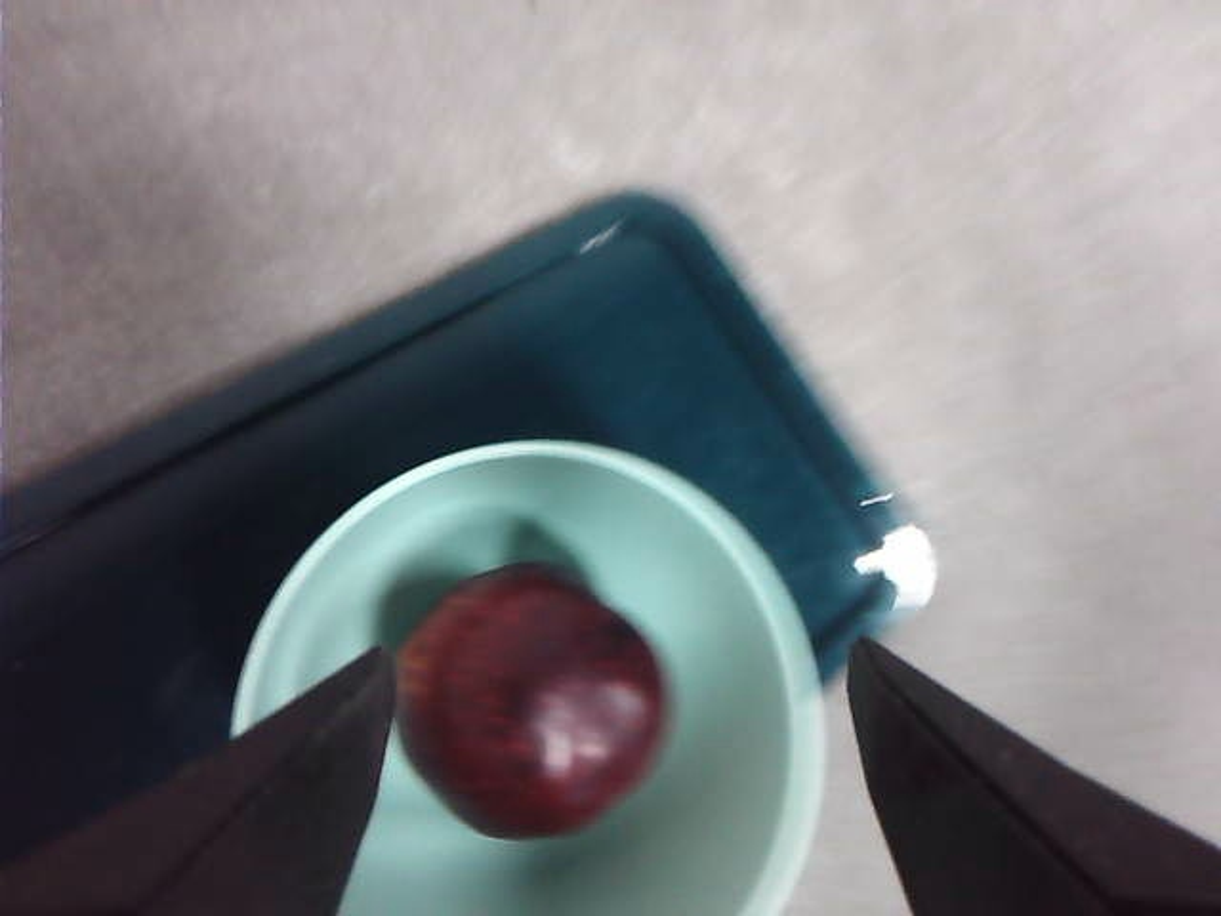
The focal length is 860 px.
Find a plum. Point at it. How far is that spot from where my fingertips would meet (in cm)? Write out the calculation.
Where the fingertips would meet: pixel (631, 667), depth ≈ 12.3 cm
Plum: pixel (531, 697), depth ≈ 17.7 cm
Forward = object depth - fingertip depth = 17.7 - 12.3 = 5.4 cm
Right of the fingertips ≈ -2.0 cm
Down from the fingertips ≈ 1.9 cm
Total distance = sqrt(forward^2 + right^2 + down^2) = sqrt(5.4^2 + (-2.0)^2 + 1.9^2) = 6.1 cm
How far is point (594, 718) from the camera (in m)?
0.179
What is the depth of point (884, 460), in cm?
29.4
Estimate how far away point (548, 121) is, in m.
0.283
